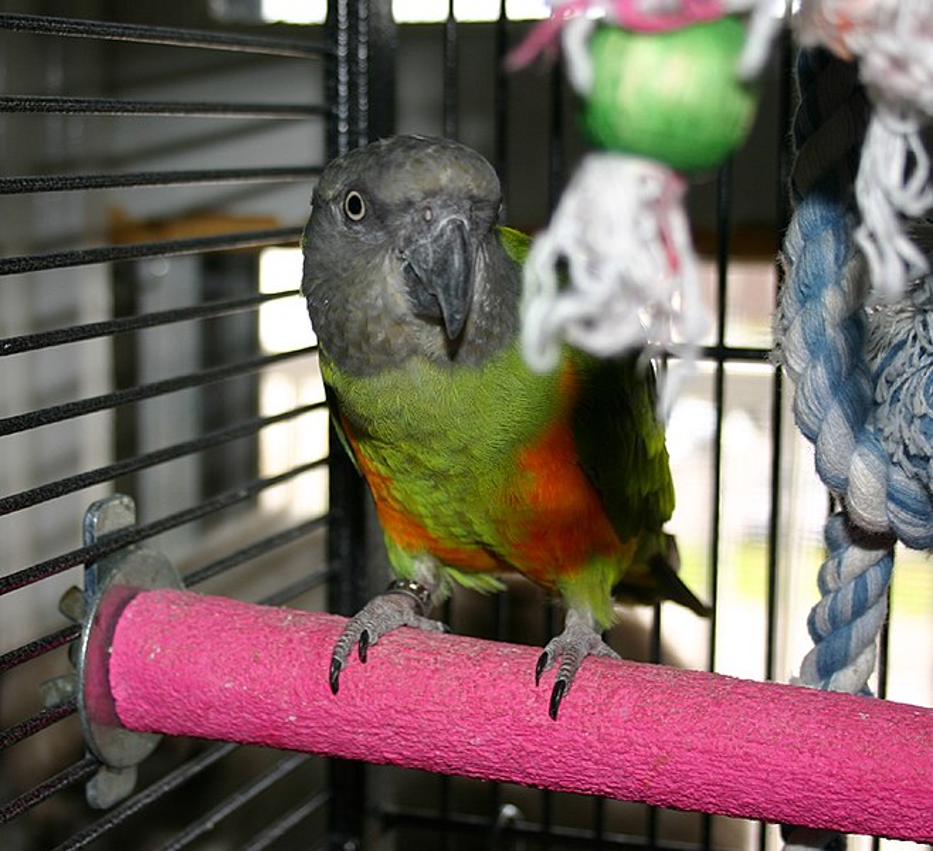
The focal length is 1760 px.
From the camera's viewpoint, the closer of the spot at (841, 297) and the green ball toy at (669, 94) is the green ball toy at (669, 94).
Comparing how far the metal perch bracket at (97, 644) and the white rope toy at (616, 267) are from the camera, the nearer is the white rope toy.
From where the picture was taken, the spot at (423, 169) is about 55.1 cm away.
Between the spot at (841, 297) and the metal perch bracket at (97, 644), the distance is 26.9 cm.
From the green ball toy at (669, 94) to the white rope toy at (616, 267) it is 3.7 cm.
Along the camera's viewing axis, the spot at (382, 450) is 62.1 cm out.
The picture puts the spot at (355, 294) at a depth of 59.0 cm.
